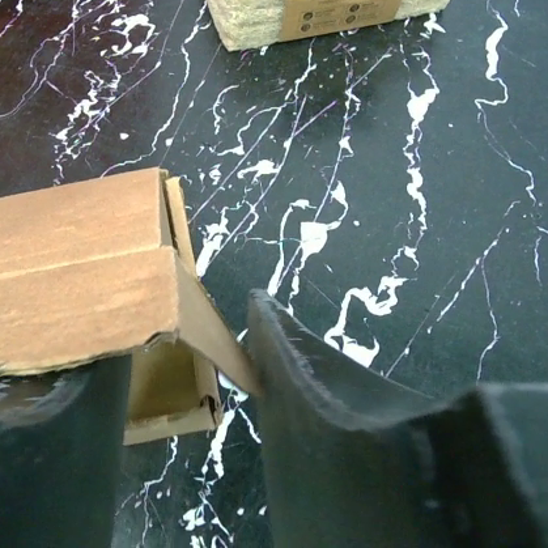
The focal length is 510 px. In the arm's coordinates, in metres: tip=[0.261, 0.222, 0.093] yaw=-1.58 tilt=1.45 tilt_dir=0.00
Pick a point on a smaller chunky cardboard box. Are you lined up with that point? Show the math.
Smaller chunky cardboard box: at (72, 274)
Going straight down, the gripper lands at: (192, 306)
Error right in the image ≈ -0.024 m
Error up in the image ≈ -0.006 m (measured parallel to the ground, though from here the point appears above the landing spot)
Image right, in the arm's axes = (cos(yaw), sin(yaw)) = (cos(-1.58), sin(-1.58)) = (-0.009, -1.000)
Image up, in the arm's axes = (-sin(yaw), cos(yaw)) = (1.000, -0.009)
Move = error right × image right + error up × image up = -0.024 × (-0.009, -1.000) + (-0.006) × (1.000, -0.009) = (-0.006, 0.024) m
New position = tip + move = (0.261, 0.222) + (-0.006, 0.024) = (0.255, 0.246) m
Length of the move = √((-0.006)² + 0.024²) = 0.025 m
Lined up (within 0.02 m)? 0.025 ≥ 0.02, so no
